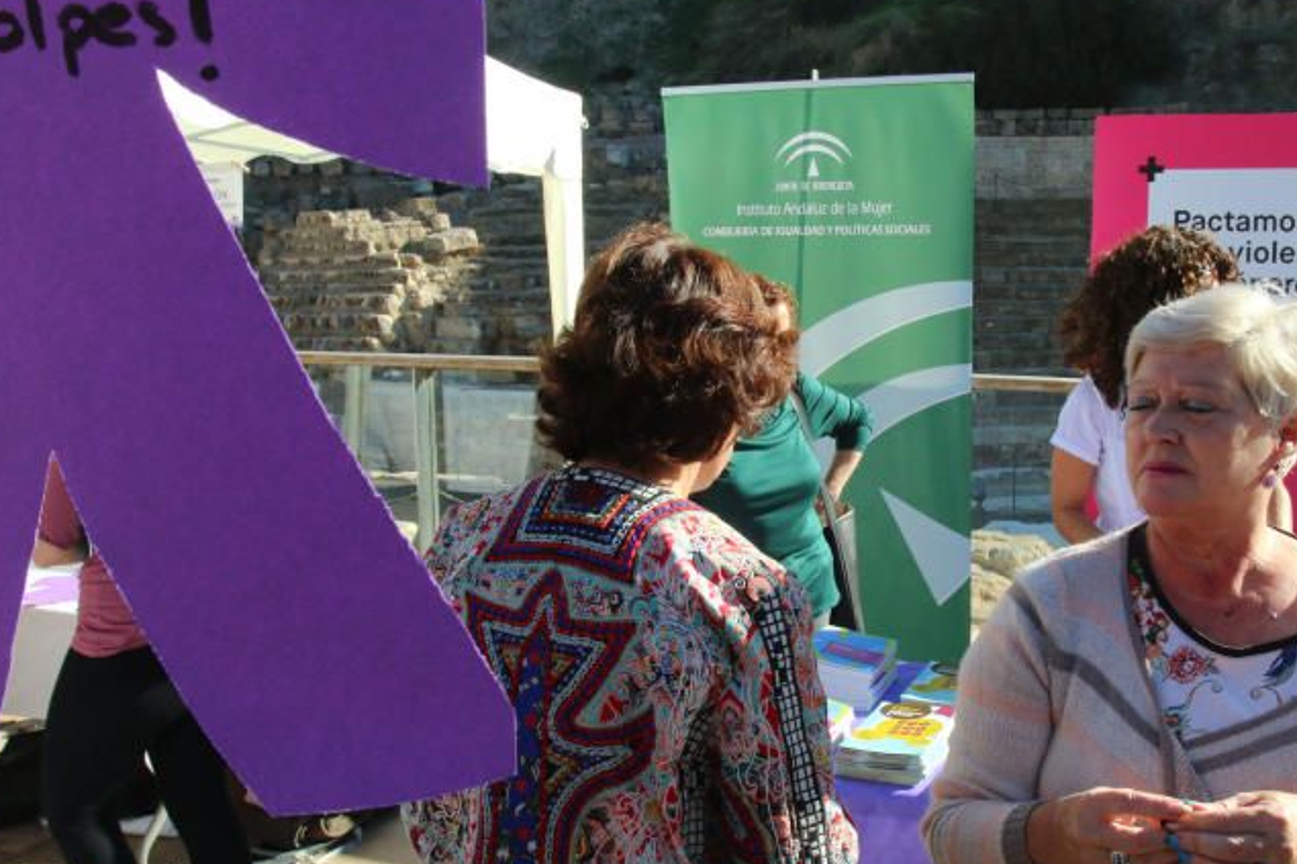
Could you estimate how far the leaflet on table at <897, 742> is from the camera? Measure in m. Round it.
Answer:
3.2 m
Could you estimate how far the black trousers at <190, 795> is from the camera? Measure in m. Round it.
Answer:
3.6 m
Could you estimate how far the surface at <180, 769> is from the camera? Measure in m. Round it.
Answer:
3.6 m
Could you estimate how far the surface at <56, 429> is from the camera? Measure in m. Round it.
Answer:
1.7 m
